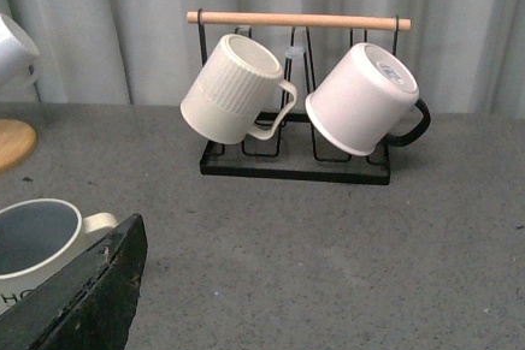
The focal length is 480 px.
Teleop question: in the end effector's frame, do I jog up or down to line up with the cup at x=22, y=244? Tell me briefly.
Shift down.
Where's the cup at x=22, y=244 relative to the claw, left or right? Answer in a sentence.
Compared with the jaws, the cup at x=22, y=244 is off to the left.
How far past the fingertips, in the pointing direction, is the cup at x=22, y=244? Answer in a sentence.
Moving straight along its axis, the tool tip reaches the level of the cup at x=22, y=244 after 21.0 cm.
